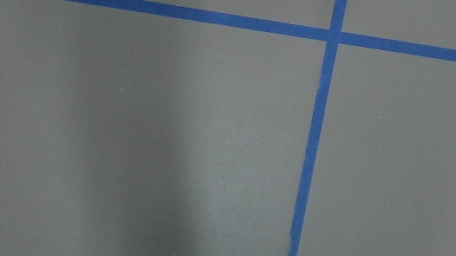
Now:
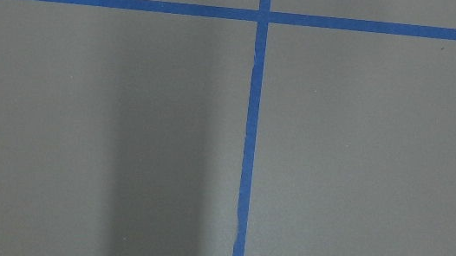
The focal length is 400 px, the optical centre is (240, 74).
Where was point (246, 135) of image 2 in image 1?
[305, 157]
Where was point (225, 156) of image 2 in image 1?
[282, 176]
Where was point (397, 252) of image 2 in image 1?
out of view
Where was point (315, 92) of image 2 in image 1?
[378, 117]
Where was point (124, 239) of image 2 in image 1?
[173, 253]
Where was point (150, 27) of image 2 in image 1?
[211, 40]
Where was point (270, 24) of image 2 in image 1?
[339, 45]
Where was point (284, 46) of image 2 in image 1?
[352, 69]
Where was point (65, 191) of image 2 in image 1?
[113, 206]
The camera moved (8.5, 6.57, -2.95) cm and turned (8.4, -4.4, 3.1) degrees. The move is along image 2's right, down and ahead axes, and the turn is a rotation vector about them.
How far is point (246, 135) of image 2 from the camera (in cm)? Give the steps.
In image 1: (305, 157)
Lens distortion: small
Without the rotation = (305, 157) rotated by (-8.4, 4.4, -3.1) degrees = (347, 218)
Shift in x = 347 - 246 = 101 px
Pixels from centre = 347 - 240 = 107 px
Depth = (focal length * move right - pixels from centre * move ahead) / shift = (400 * 8.5 - 107 * (-2.95)) / 101 = (3400 - (-315.65)) / 101 = 3715.65 / 101 = 36.8 cm
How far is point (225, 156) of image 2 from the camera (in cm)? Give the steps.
In image 1: (282, 176)
Lens distortion: small
Without the rotation = (282, 176) rotated by (-8.4, 4.4, -3.1) degrees = (324, 240)
Shift in x = 324 - 225 = 99 px
Pixels from centre = 324 - 240 = 84 px
Depth = (focal length * move right - pixels from centre * move ahead) / shift = (400 * 8.5 - 84 * (-2.95)) / 99 = (3400 - (-247.8)) / 99 = 3647.8 / 99 = 36.8 cm
